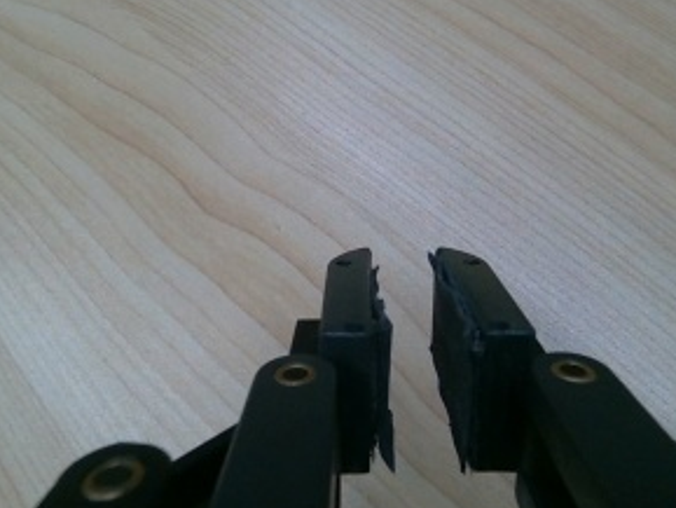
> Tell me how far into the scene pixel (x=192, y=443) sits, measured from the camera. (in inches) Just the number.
5.3
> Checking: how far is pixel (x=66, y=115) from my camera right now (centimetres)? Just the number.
17.8
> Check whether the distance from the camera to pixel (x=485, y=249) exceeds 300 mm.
No
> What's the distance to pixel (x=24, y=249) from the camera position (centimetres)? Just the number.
16.1
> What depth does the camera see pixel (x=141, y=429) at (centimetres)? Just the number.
13.8
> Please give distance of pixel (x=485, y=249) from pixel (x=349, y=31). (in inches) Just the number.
3.6
